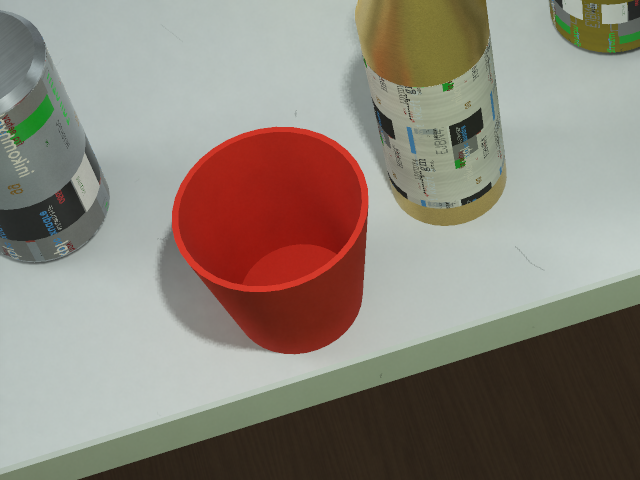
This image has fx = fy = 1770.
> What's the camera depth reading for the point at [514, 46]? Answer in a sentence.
The depth at the point at [514, 46] is 91.0 centimeters.
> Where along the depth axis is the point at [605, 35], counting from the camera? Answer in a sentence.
The depth at the point at [605, 35] is 88.0 centimeters.
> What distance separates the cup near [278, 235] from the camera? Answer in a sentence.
The z-distance from the camera to the cup near [278, 235] is 85.2 centimeters.
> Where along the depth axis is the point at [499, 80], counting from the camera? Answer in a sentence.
The camera sees the point at [499, 80] at a depth of 89.9 centimeters.
